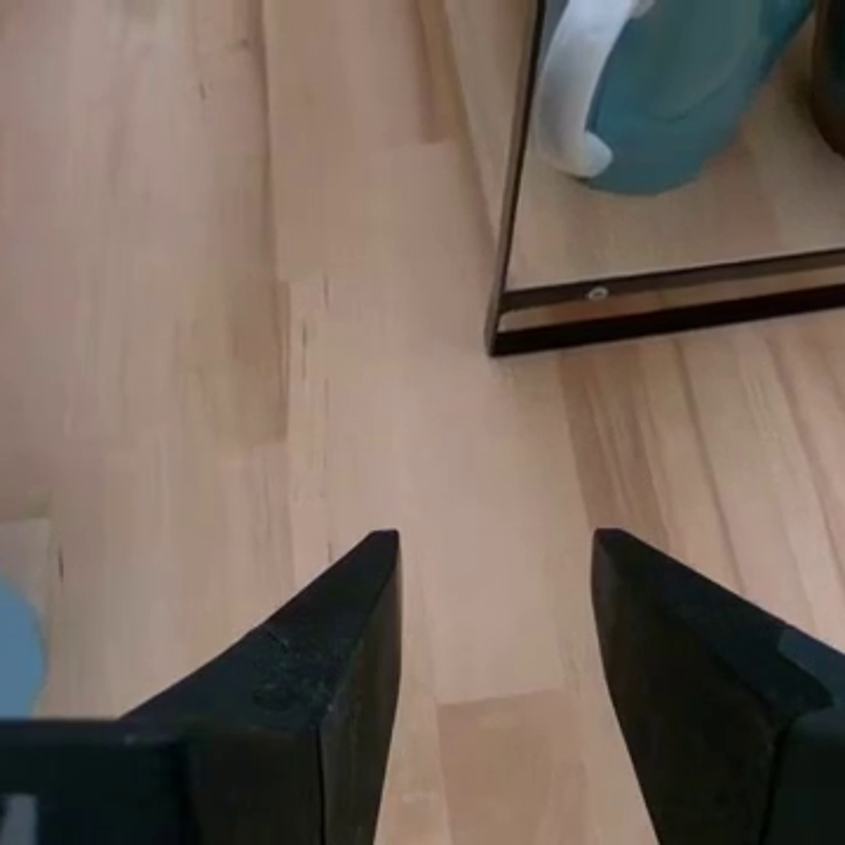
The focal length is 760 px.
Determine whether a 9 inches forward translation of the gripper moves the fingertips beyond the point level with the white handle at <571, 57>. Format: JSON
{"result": true}
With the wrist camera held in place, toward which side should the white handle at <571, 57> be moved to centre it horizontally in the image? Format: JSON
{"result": "left"}
